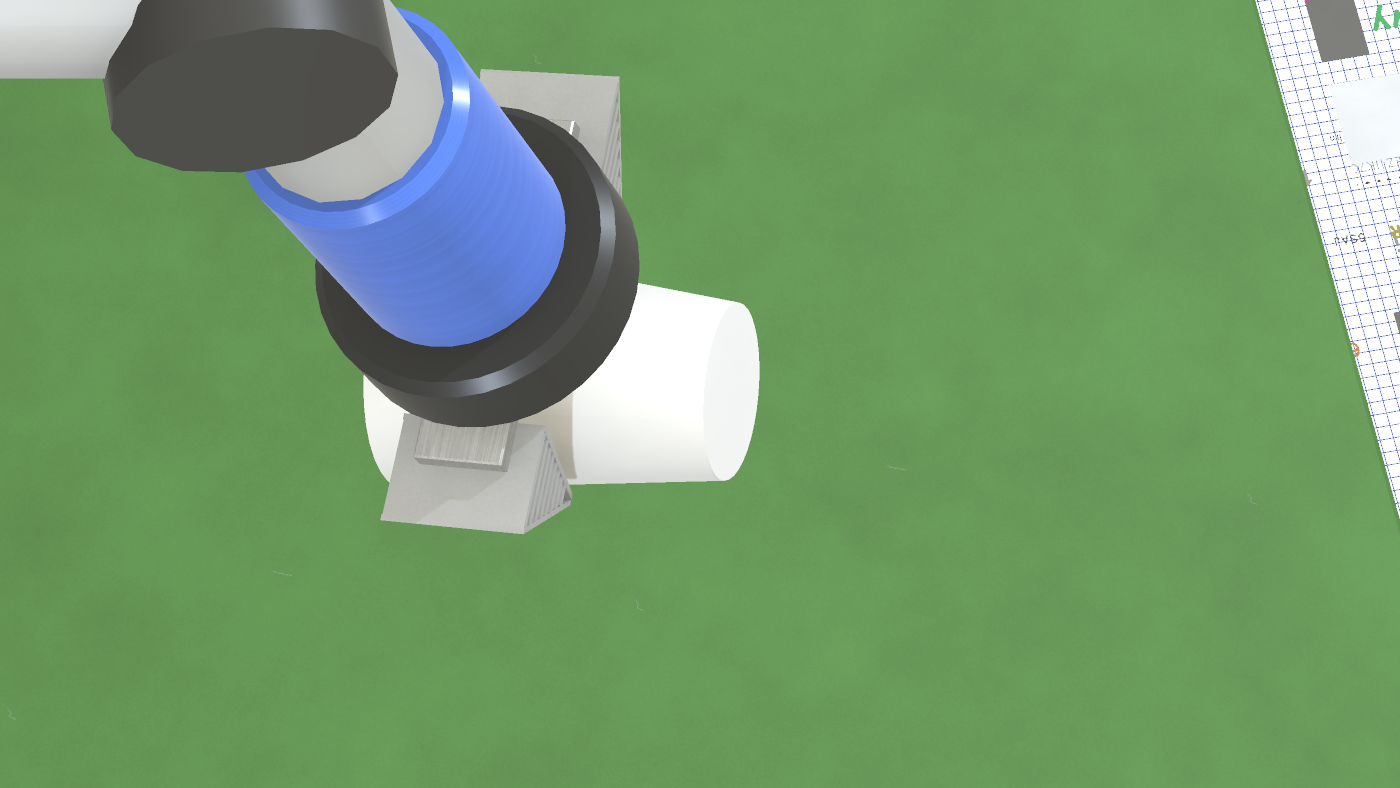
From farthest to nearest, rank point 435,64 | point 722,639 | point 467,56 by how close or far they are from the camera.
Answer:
point 467,56, point 722,639, point 435,64

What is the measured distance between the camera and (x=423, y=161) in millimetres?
814

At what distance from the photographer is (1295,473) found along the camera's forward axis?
4.121 ft

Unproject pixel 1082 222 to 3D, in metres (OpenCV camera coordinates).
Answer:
(0.137, -0.061, 1.295)

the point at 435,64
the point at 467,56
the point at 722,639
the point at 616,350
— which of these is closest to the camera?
the point at 435,64

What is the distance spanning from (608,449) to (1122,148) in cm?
41.0

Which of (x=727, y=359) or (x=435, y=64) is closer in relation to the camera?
(x=435, y=64)

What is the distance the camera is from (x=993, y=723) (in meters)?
1.220

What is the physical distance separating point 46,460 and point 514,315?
426 millimetres

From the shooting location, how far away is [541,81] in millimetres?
943

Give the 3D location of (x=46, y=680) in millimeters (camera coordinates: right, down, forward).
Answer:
(-222, 97, 1227)

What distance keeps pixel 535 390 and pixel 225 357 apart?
407 mm

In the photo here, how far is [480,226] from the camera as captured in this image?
84.0 centimetres

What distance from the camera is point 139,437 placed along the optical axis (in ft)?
4.143

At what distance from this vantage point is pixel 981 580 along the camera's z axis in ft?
4.071

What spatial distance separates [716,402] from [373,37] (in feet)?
0.772

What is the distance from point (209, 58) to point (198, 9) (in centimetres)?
1.1

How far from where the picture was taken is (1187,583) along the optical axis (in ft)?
4.069

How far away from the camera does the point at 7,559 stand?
1245 millimetres

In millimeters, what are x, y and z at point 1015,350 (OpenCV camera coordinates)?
(111, -15, 1275)

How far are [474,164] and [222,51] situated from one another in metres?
0.109

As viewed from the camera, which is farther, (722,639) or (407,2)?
(407,2)
